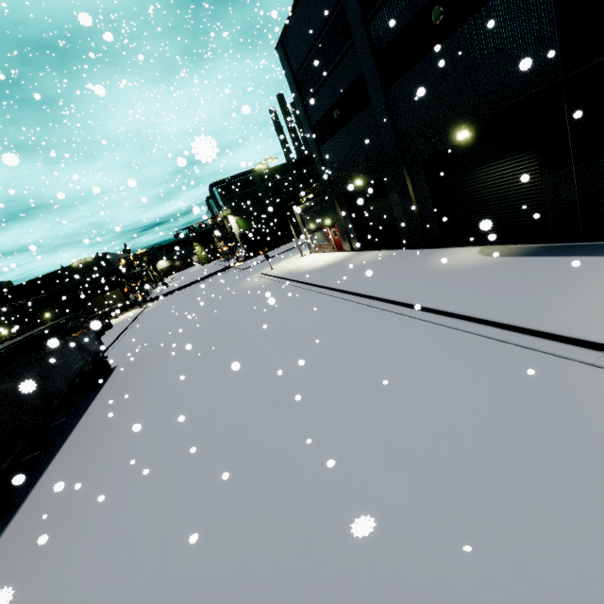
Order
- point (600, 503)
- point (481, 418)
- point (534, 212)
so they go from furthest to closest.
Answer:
point (534, 212) → point (481, 418) → point (600, 503)

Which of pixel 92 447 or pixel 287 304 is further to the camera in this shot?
pixel 287 304

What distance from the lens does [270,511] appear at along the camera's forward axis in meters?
5.23

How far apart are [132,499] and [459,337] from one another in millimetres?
8822

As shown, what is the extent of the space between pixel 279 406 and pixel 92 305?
2188 inches

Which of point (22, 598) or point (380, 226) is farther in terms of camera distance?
point (380, 226)

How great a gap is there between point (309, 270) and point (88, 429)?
16.5 meters

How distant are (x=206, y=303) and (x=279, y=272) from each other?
788 centimetres

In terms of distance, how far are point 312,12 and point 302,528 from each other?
22.4 meters

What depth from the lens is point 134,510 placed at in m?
6.55

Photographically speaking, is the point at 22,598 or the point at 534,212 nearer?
the point at 22,598

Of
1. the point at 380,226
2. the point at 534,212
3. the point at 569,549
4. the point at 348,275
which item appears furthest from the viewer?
the point at 380,226

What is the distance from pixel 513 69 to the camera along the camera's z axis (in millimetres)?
9555

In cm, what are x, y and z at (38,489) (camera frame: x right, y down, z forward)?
(-777, 551, 889)

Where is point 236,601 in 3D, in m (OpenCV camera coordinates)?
(-0.90, 4.09, 4.12)

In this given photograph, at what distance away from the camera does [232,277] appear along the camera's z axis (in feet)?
135

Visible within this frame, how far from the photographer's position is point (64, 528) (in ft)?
22.5

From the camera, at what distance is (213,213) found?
73.6 metres

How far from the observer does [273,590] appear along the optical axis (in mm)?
4082

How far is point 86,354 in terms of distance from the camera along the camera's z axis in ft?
53.3

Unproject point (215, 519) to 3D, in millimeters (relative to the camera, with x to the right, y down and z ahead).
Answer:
(-1574, 3965, 5504)

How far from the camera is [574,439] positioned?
4426 mm

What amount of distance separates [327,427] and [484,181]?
38.8 ft
